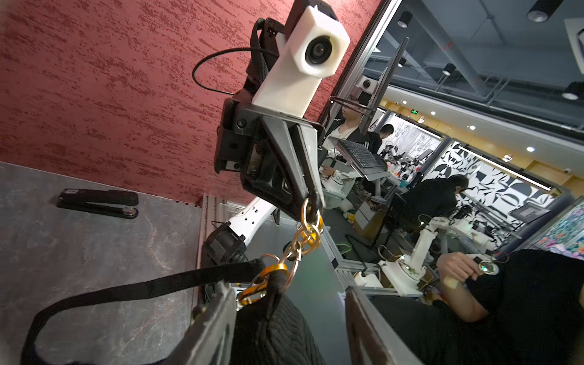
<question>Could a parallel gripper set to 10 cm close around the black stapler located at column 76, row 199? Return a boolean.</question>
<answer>true</answer>
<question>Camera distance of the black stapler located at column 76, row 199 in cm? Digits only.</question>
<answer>47.4</answer>
